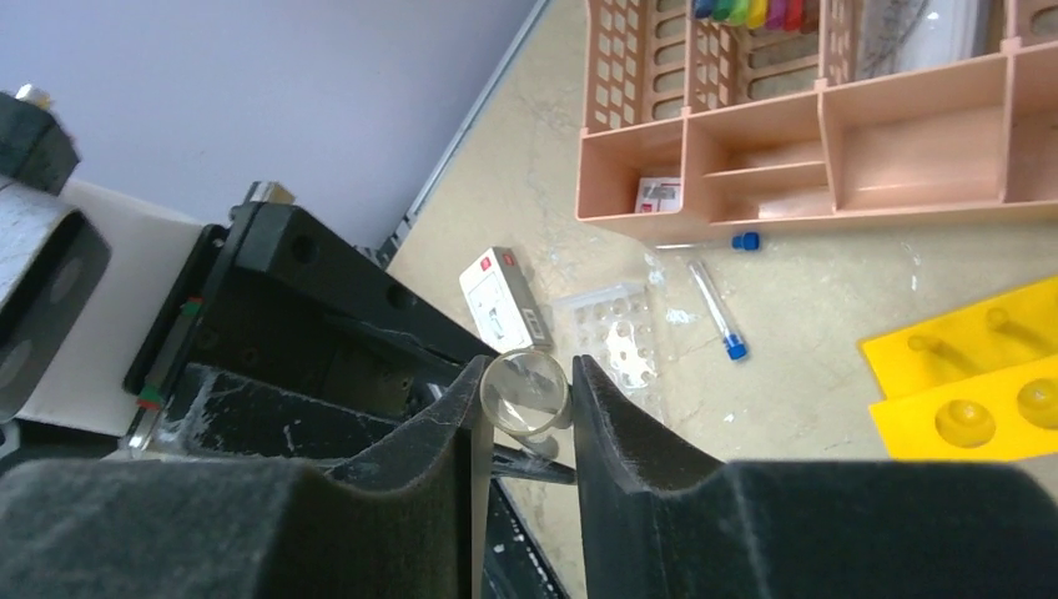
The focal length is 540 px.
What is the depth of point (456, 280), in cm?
60.7
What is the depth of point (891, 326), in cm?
34.3
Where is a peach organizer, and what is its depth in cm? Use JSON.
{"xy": [923, 146], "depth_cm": 31.5}
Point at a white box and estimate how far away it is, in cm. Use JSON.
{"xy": [494, 283], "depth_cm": 52.0}
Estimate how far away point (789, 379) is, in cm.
38.1
